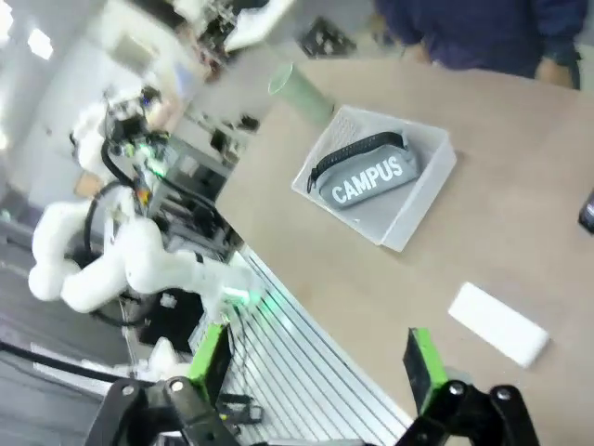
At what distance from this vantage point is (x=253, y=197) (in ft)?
3.52

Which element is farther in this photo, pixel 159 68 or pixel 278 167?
pixel 159 68

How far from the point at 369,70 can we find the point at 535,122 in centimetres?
49.1

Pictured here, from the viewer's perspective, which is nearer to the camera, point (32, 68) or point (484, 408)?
point (484, 408)

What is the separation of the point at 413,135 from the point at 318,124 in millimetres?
374

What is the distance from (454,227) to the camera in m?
0.49

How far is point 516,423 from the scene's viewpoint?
70 mm

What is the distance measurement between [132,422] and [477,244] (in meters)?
0.49

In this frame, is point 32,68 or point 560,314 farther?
point 32,68

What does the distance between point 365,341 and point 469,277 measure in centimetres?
21.1

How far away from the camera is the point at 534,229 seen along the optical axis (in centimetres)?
37.8

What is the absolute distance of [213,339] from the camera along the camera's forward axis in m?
0.12

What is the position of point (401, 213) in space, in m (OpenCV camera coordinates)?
(0.169, -0.032, 0.500)

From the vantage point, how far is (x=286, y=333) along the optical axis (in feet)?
2.63

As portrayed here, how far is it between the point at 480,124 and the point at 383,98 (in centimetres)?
28.4

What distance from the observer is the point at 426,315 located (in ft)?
1.59

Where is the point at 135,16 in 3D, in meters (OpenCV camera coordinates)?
(-2.169, -3.039, 3.684)

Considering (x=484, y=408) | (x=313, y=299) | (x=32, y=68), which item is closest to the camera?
(x=484, y=408)

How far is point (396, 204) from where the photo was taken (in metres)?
0.59

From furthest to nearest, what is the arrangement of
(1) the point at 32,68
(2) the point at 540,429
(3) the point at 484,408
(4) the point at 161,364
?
(1) the point at 32,68, (4) the point at 161,364, (2) the point at 540,429, (3) the point at 484,408

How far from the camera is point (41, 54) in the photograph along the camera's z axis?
322.3 centimetres

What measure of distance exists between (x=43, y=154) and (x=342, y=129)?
15.808ft

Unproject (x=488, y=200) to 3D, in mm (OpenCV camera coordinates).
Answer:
(297, -51, 449)
